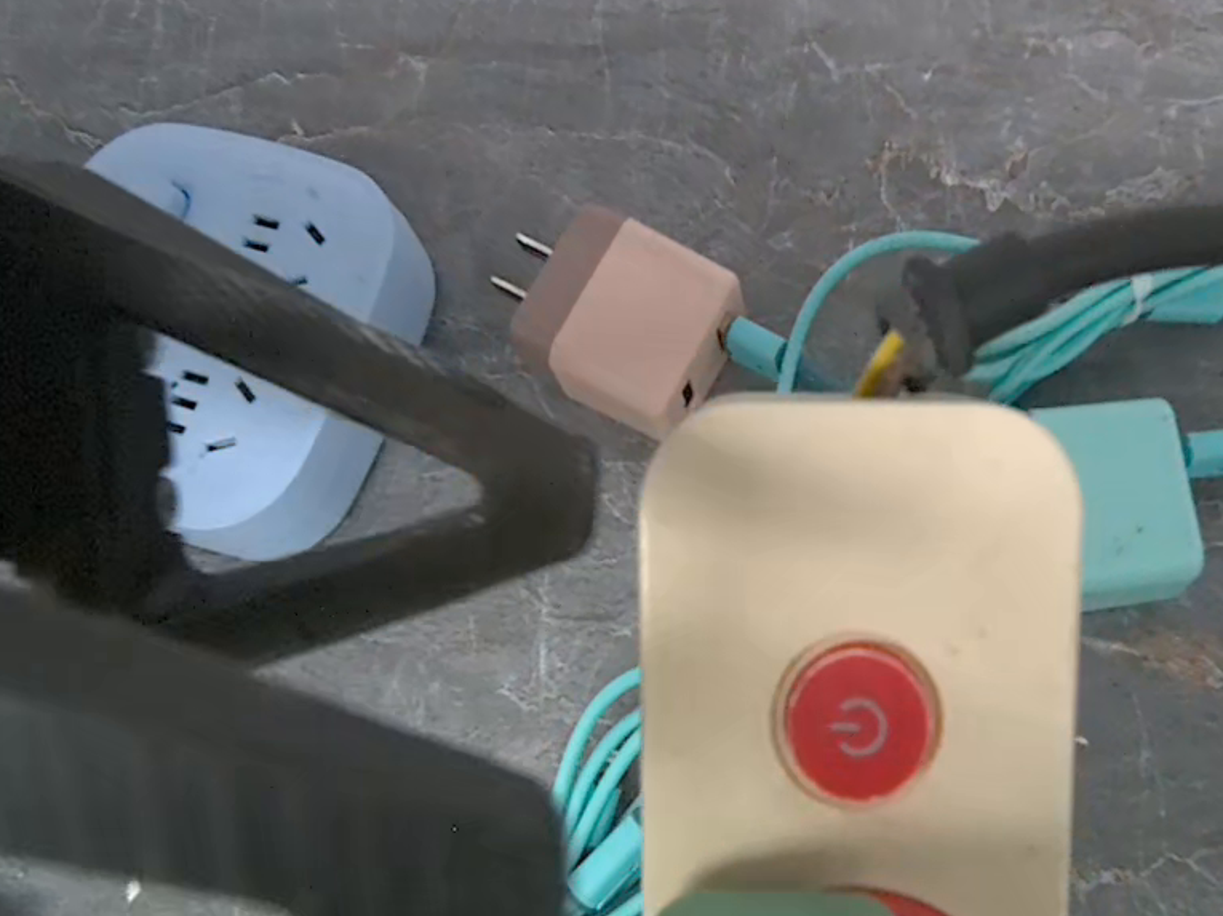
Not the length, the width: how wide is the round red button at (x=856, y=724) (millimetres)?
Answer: Just about 16mm.
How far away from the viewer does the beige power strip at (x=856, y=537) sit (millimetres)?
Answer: Roughly 111mm.
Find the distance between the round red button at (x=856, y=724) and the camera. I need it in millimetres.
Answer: I'd estimate 112mm.
